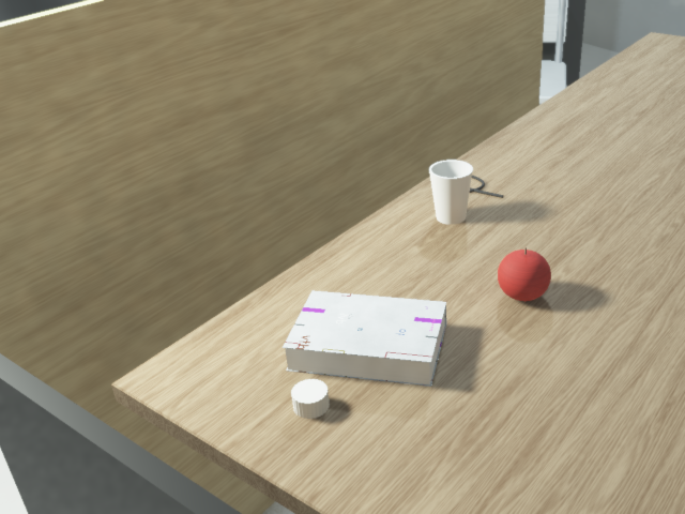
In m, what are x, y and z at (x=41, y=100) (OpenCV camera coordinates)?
(-0.419, -0.218, 1.106)

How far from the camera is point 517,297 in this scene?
98.9 centimetres

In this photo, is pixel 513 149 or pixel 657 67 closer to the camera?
pixel 513 149

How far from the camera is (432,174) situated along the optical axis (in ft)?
3.825

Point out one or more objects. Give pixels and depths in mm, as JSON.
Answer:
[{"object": "book", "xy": [367, 337], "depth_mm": 911}, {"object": "cup", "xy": [451, 190], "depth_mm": 1161}, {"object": "cap", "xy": [310, 398], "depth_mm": 848}]

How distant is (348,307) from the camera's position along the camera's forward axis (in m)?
0.966

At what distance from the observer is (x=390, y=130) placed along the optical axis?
176.7 cm

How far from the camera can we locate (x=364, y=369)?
89.7 centimetres

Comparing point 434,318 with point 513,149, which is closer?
point 434,318

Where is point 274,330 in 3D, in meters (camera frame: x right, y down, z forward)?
(-0.087, 0.094, 0.999)

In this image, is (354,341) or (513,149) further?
(513,149)

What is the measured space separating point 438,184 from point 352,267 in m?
0.186

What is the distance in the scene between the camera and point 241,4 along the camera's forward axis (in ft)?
4.362

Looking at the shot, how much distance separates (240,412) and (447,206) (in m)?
0.484

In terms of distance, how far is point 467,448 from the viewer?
796 millimetres

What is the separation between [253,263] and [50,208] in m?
0.460

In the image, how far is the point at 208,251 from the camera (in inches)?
56.54

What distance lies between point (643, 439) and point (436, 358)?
0.250 metres
